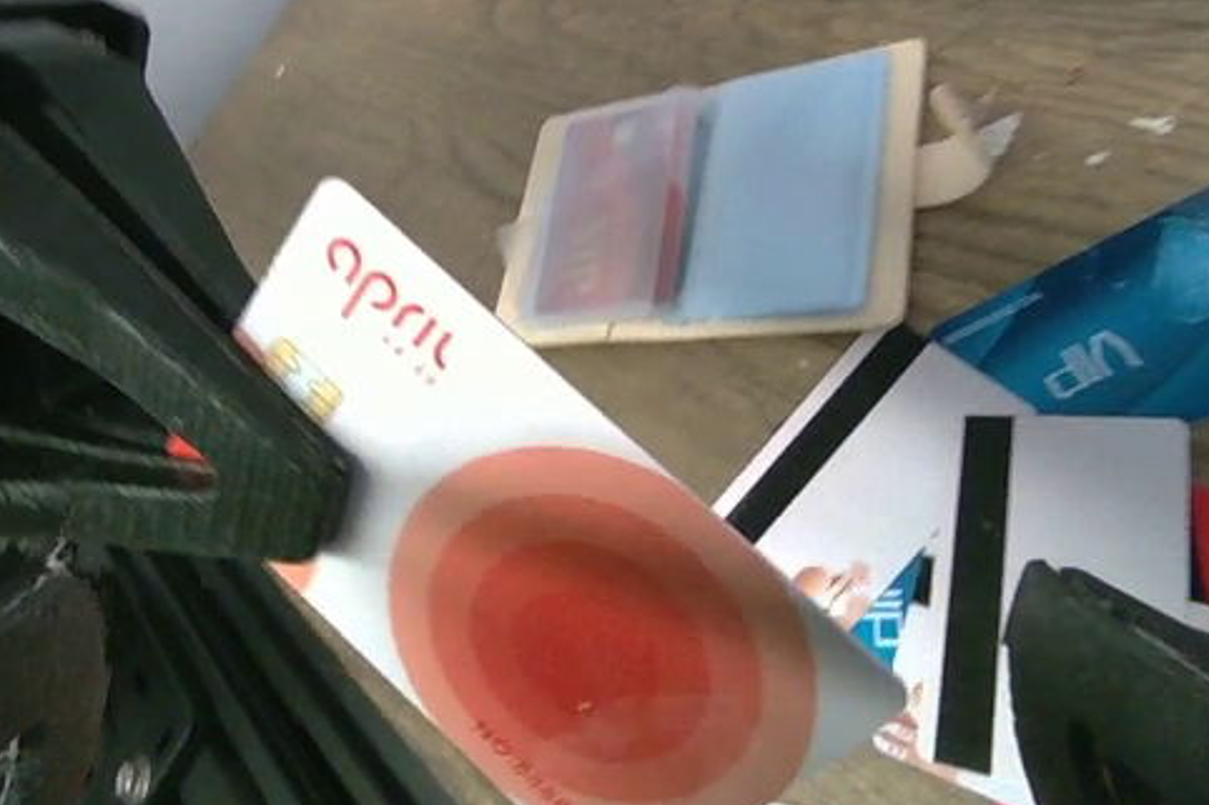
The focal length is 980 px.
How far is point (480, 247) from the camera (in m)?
0.414
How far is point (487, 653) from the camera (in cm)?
12.2
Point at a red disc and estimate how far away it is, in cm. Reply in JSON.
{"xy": [583, 620], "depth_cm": 11.5}
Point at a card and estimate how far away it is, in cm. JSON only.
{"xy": [1197, 312], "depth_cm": 23.6}
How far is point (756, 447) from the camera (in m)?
0.292
